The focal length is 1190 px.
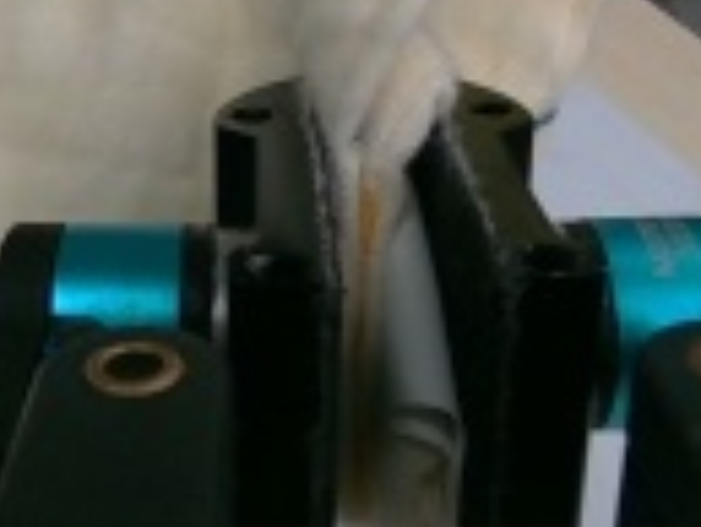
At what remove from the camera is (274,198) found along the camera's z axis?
0.09m

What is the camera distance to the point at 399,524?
0.09 meters

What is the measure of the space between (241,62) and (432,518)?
0.06 m

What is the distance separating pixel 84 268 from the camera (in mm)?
80

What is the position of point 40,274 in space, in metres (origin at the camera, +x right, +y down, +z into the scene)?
(-0.021, 0.001, 0.079)

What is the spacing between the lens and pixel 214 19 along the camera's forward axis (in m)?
0.12

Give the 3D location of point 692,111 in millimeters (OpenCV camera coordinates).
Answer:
(116, -53, 413)

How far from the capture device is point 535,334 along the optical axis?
7.8cm

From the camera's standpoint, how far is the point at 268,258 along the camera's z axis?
79mm

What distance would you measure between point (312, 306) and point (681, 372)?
23mm

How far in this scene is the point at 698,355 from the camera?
0.236ft

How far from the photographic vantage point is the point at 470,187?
0.09 metres

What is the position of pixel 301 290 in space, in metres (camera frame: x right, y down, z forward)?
(-0.003, 0.002, 0.077)

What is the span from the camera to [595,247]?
8.1cm
